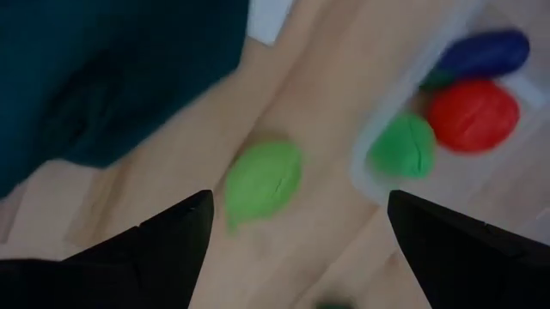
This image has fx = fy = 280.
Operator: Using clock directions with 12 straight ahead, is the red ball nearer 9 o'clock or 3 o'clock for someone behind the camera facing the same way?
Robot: 3 o'clock
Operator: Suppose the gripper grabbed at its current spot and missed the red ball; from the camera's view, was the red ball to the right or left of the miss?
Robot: right
